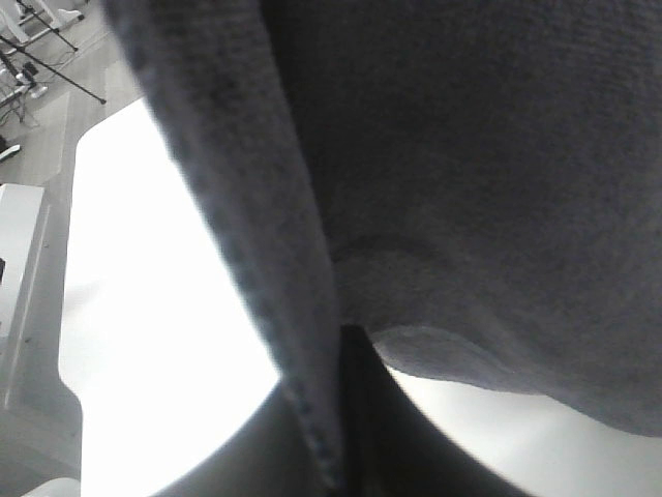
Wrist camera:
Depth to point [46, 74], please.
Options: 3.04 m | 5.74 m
3.04 m
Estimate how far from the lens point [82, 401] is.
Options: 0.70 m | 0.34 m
0.34 m
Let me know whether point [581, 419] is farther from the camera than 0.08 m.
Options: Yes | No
Yes
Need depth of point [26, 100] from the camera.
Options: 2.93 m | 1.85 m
2.93 m
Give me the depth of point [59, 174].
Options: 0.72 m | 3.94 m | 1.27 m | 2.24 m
2.24 m
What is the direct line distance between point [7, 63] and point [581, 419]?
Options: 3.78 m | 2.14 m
3.78 m
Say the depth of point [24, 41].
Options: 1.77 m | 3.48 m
3.48 m
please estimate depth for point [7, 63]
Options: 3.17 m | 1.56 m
3.17 m
